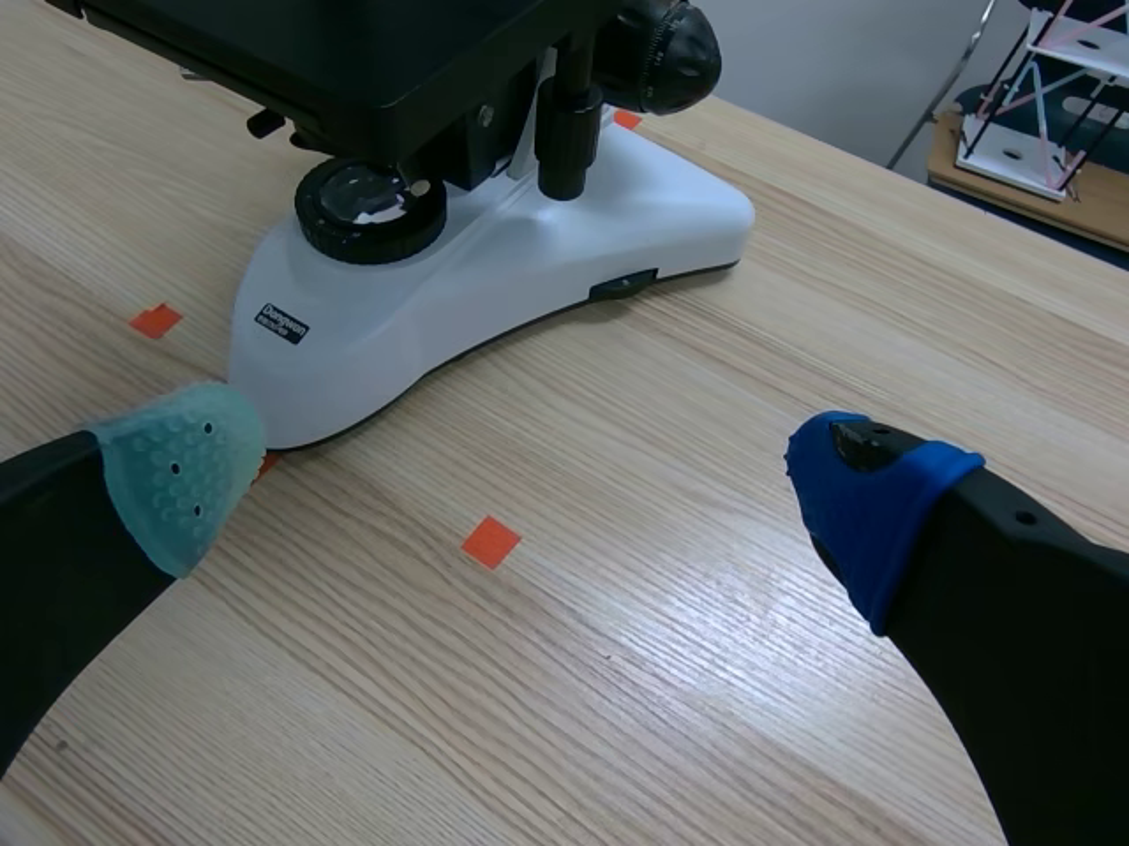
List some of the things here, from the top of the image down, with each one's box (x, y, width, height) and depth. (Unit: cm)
- orange tape square: [129, 303, 53, 37], 35.3 cm
- orange tape square: [462, 516, 58, 53], 30.6 cm

